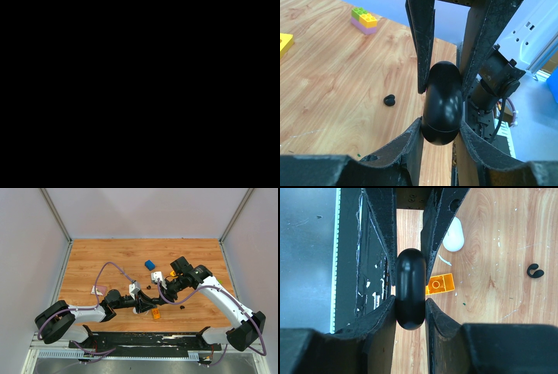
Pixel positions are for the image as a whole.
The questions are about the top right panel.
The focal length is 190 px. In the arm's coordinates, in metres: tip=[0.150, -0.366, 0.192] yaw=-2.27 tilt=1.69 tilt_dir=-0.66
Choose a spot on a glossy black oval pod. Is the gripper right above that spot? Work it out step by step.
Glossy black oval pod: at (442, 98)
Spot straight below the gripper: (439, 121)
Gap right in the picture: about -0.012 m
Gap up in the picture: about -0.012 m (as if seen from straight overhead; perspective puts the point's pixel above the landing spot)
Picture right, in the arm's axes = (cos(yaw), sin(yaw)) = (cos(-2.27), sin(-2.27)) = (-0.644, -0.765)
Picture up, in the arm's axes = (-sin(yaw), cos(yaw)) = (0.765, -0.644)
Move = gap right * picture right + gap up * picture up = -0.012 * (-0.644, -0.765) + (-0.012) * (0.765, -0.644) = (-0.001, 0.017) m
New position = tip + move = (0.150, -0.366) + (-0.001, 0.017) = (0.149, -0.349) m
Distance to move = sqrt((-0.001)^2 + 0.017^2) = 0.017 m
Lined up (within 0.02 m)? 0.017 < 0.02, so yes
